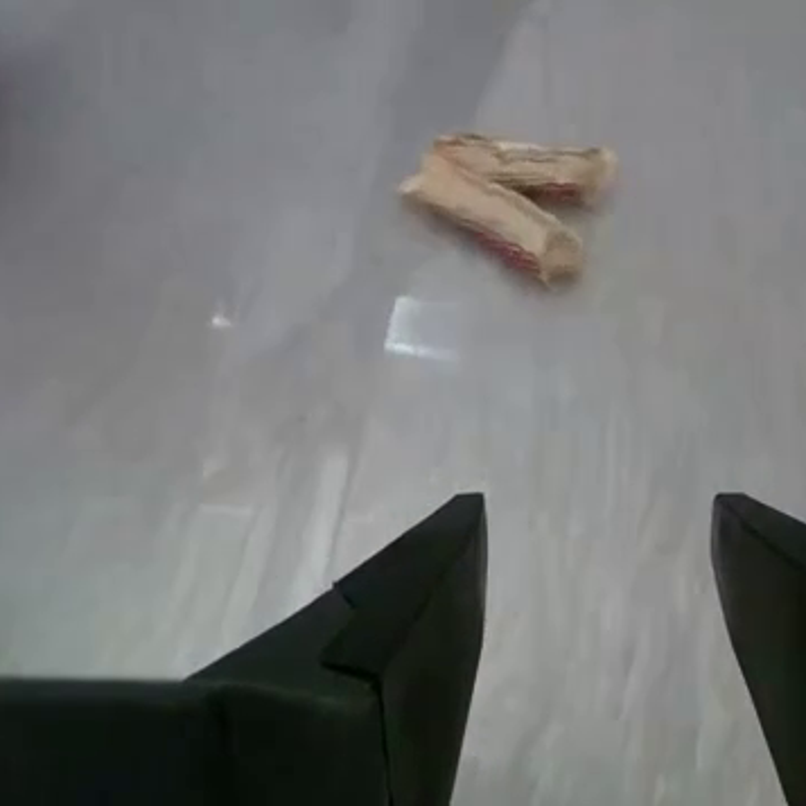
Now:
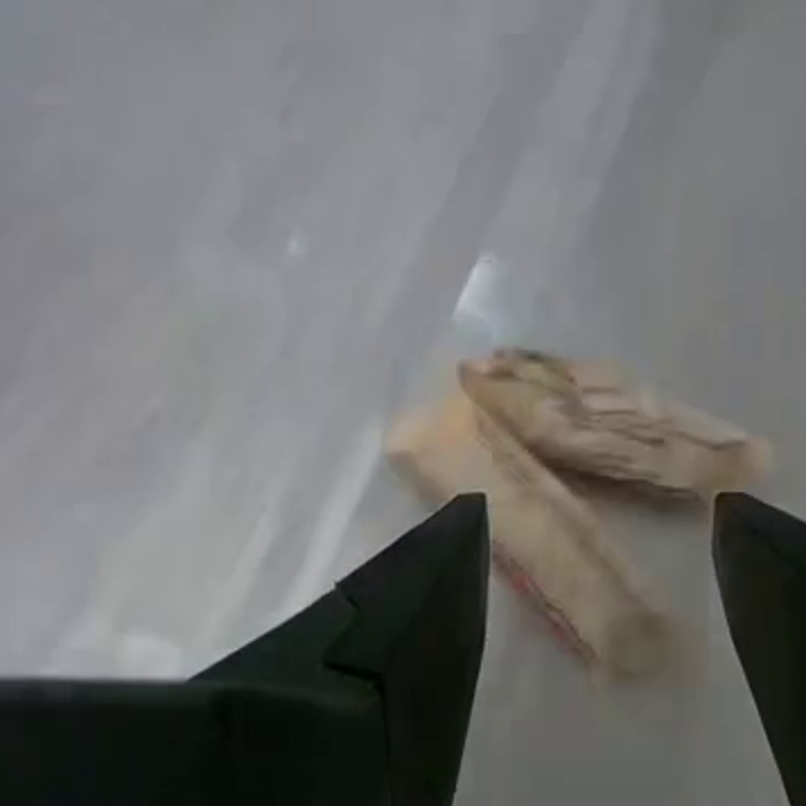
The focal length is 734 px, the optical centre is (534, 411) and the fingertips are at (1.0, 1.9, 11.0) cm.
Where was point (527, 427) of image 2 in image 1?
[478, 167]
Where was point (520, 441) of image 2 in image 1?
[475, 173]
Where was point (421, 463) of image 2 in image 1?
[422, 196]
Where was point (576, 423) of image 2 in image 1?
[504, 160]
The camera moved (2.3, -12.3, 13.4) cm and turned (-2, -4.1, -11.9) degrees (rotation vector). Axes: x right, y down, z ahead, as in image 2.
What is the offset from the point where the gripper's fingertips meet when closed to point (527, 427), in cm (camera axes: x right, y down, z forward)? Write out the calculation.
In image 1: (478, 167)
Lens distortion: small
Corrected for the turn = (478, 167) rotated by (2, 4.1, 11.9) degrees = (585, 138)
Disparity in y = 138 - 427 = -289 px
Pixels from centre = 138 - 411 = -273 px
Depth = (focal length × move down - pixels from centre × move ahead) / disparity = (734 × (-12.3) - (-273) × 13.4) / (-289) = (-9028.2 - (-3658.2)) / (-289) = -5370 / (-289) = 18.6 cm
Right of the camera = (x - centre x) × depth / focal length = (527 - 534) × 18.6 / 734 = -0.2 cm
Down from the camera = (y - centre y) × depth / focal length = (427 - 411) × 18.6 / 734 = 0.4 cm
From the fingertips = (right, down, depth) - fingertips = (-0.2, 0.4, 18.6) - (1.0, 1.9, 11.0) = (-1.2, -1.5, 7.6) cm
Between the fingers? no
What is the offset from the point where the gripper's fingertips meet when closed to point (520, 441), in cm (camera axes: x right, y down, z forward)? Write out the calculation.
In image 1: (475, 173)
Lens distortion: small
Corrected for the turn = (475, 173) rotated by (2, 4.1, 11.9) degrees = (580, 143)
Disparity in y = 143 - 441 = -298 px
Pixels from centre = 143 - 411 = -268 px
Depth = (focal length × move down - pixels from centre × move ahead) / disparity = (734 × (-12.3) - (-268) × 13.4) / (-298) = (-9028.2 - (-3591.2)) / (-298) = -5437 / (-298) = 18.2 cm
Right of the camera = (x - centre x) × depth / focal length = (520 - 534) × 18.2 / 734 = -0.3 cm
Down from the camera = (y - centre y) × depth / focal length = (441 - 411) × 18.2 / 734 = 0.7 cm
From the fingertips = (right, down, depth) - fingertips = (-0.3, 0.7, 18.2) - (1.0, 1.9, 11.0) = (-1.3, -1.2, 7.2) cm
Between the fingers? no
